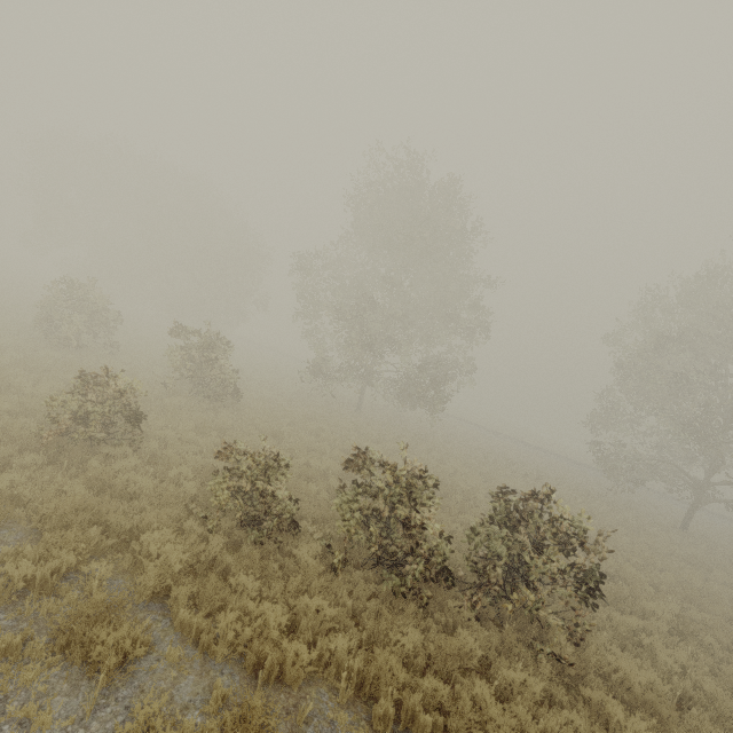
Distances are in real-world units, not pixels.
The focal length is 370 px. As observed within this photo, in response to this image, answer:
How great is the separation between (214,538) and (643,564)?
16.3 meters

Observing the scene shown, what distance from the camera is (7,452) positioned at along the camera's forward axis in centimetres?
758

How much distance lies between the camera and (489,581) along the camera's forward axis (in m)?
7.11

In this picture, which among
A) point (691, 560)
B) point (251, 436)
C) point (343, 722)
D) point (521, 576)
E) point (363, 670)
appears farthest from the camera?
point (691, 560)

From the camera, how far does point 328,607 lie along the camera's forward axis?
240 inches

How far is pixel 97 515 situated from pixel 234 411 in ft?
34.7

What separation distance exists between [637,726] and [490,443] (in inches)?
1124

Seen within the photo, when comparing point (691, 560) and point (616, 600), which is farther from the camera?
point (691, 560)

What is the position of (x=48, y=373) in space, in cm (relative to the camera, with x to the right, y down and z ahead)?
(-1138, 27, 1312)

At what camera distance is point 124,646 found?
4.25m

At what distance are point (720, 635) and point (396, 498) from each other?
10783 mm

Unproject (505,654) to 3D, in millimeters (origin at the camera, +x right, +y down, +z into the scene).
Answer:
(2618, 5419, 6895)

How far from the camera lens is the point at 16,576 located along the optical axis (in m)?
4.71

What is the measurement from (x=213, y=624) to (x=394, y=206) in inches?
944

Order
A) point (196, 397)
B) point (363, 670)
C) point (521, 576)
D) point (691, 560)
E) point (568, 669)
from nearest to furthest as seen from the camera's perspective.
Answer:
point (363, 670) < point (568, 669) < point (521, 576) < point (196, 397) < point (691, 560)

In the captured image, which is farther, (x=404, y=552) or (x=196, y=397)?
(x=196, y=397)

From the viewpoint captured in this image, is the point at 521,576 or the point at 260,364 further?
the point at 260,364

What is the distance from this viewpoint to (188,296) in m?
34.4

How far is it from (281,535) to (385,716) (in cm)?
402

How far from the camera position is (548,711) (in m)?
6.25

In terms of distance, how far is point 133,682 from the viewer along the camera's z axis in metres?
4.38
